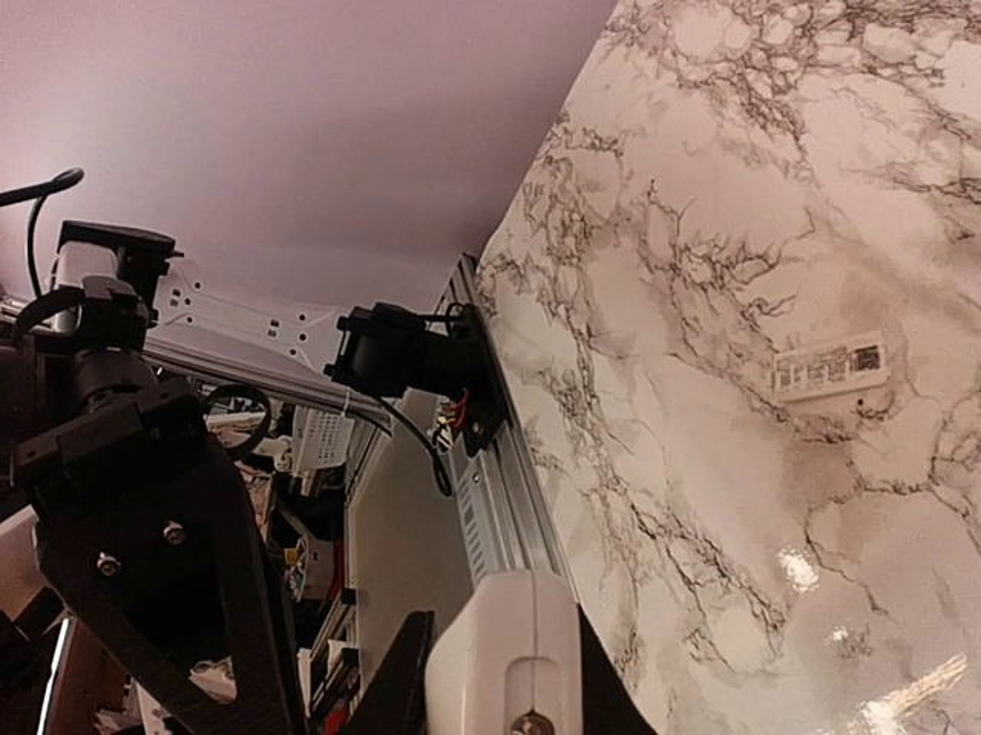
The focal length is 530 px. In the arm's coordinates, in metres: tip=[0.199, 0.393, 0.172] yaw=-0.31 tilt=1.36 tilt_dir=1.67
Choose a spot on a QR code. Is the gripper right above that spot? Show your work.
QR code: at (866, 359)
Spot straight below the gripper: (854, 611)
Offset right in the image: about 0.042 m
Offset up in the image: about 0.094 m
Image right, in the arm's axes = (cos(yaw), sin(yaw)) = (cos(-0.31), sin(-0.31)) = (0.952, -0.305)
Image up, in the arm's axes = (-sin(yaw), cos(yaw)) = (0.305, 0.952)
Move = offset right * image right + offset up * image up = 0.042 * (0.952, -0.305) + 0.094 * (0.305, 0.952) = (0.069, 0.077) m
Goal = tip + move = (0.199, 0.393) + (0.069, 0.077) = (0.268, 0.470) m
Distance to move = sqrt(0.069^2 + 0.077^2) = 0.103 m
Lined up (within 0.02 m)? 0.103 >= 0.02, so no
